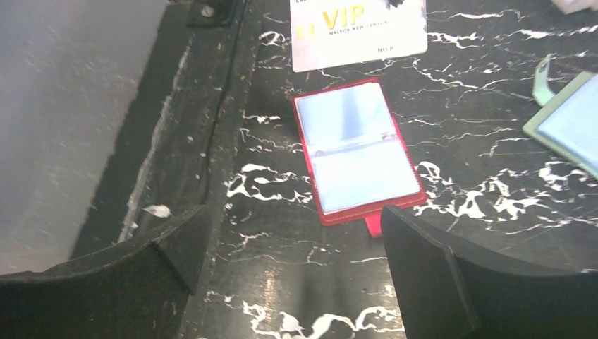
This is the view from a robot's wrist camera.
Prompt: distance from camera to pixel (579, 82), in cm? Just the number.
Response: 32.0

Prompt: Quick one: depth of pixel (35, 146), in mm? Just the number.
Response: 382

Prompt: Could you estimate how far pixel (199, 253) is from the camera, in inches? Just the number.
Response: 5.2

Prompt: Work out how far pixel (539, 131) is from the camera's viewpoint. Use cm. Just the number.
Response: 30.2

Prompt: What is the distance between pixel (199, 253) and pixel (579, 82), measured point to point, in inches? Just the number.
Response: 16.1

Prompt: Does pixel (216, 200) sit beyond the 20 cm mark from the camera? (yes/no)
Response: Yes

